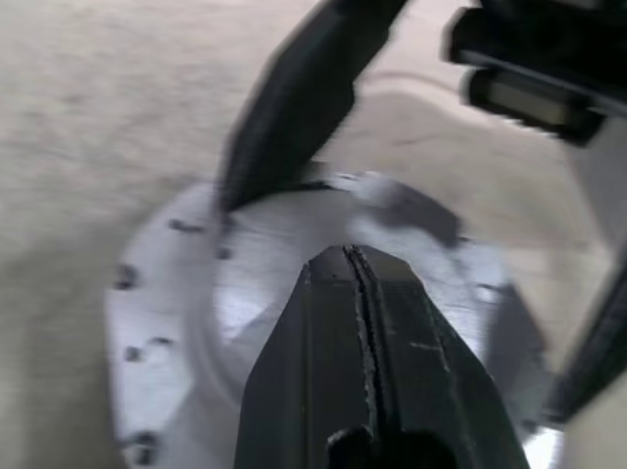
straight-line distance point (266, 6) to the lid at pixel (169, 339): 0.20 meters.
viewer distance to the lid at pixel (169, 339): 0.11 meters.
lens-to-point (406, 306) distance: 0.07 meters.
